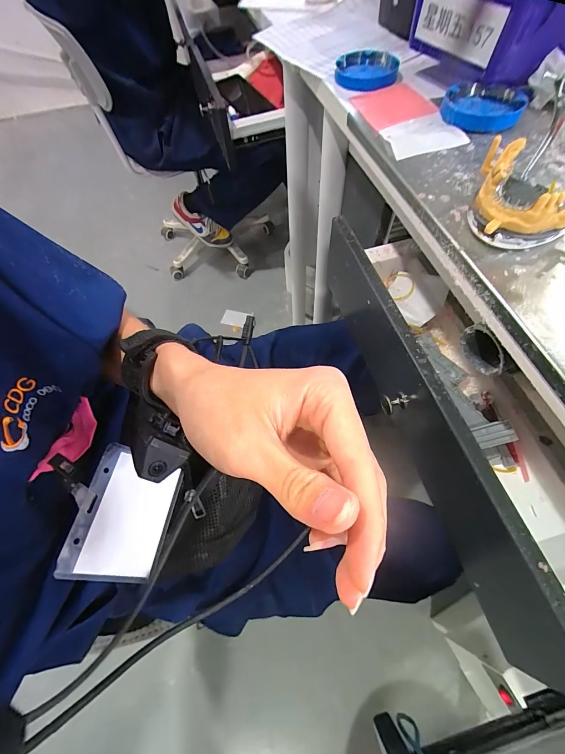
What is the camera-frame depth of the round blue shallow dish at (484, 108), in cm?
32.3
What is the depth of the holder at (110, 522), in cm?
27.4
